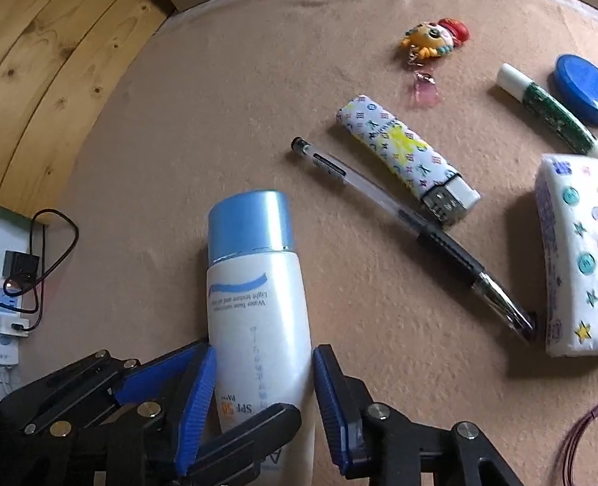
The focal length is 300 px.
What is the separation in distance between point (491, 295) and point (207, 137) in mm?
192

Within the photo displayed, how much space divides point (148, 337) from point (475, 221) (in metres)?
0.191

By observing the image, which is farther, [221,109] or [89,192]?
[89,192]

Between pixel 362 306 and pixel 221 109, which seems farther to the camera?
pixel 221 109

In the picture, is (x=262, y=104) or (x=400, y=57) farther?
(x=262, y=104)

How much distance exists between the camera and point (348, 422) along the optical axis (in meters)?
0.071

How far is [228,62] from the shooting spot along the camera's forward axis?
22.0cm

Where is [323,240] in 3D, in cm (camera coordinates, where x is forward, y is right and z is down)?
(14.1, 1.1, -0.1)

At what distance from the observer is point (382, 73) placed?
0.515ft

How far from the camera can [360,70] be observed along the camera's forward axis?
163 mm

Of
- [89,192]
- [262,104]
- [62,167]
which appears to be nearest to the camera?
[262,104]

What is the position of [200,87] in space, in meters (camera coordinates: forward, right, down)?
(0.224, -0.078, -0.134)

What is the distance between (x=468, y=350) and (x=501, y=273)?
0.034 metres

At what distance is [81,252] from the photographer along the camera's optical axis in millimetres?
232

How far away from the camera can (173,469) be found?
5.4cm

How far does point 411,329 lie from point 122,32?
0.490m

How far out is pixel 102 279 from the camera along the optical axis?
0.205 metres

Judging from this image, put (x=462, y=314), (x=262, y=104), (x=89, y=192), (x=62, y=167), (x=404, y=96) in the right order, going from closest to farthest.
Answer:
1. (x=462, y=314)
2. (x=404, y=96)
3. (x=262, y=104)
4. (x=89, y=192)
5. (x=62, y=167)

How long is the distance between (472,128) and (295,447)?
16.6cm

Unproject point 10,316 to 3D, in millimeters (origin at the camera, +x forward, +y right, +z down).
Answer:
(238, -351, 81)

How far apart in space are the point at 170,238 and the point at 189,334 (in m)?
0.065

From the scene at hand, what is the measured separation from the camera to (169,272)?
0.573 ft
